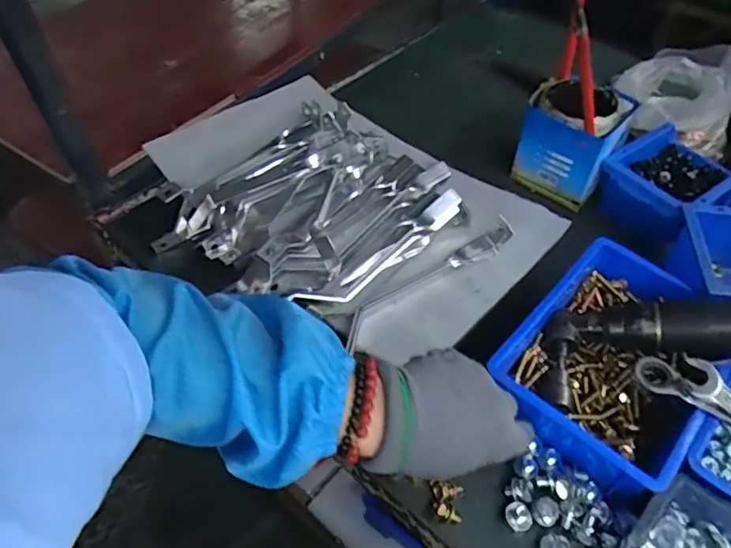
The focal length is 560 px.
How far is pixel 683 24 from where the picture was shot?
6.381 ft

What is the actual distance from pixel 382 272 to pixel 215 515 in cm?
82.5

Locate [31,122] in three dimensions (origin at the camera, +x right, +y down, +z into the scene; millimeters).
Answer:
(-674, -306, 1120)

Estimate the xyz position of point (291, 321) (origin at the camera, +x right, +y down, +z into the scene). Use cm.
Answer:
(-4.6, 3.0, 34.5)

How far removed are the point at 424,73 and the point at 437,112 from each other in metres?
0.061

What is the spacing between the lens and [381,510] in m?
0.807

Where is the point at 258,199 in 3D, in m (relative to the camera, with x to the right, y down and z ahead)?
(-0.117, -0.082, 0.607)

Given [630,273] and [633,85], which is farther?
[633,85]

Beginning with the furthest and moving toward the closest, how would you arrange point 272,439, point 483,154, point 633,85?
point 483,154 > point 633,85 > point 272,439

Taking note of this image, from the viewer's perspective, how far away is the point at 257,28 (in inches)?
56.07

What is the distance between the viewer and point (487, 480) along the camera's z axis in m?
0.445

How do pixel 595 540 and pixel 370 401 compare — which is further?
pixel 595 540

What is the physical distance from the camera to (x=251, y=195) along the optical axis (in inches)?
23.77

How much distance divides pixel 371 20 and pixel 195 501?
1.434 metres

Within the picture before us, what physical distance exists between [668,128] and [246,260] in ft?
1.607

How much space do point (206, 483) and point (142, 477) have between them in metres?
0.135

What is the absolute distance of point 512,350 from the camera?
1.504 ft

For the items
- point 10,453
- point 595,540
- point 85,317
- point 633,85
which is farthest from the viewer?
point 633,85

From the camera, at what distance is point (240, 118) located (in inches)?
28.76

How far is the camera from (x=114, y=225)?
24.84 inches

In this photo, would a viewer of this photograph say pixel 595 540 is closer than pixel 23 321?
No

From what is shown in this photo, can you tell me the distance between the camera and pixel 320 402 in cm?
33.1

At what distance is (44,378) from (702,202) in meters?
0.575
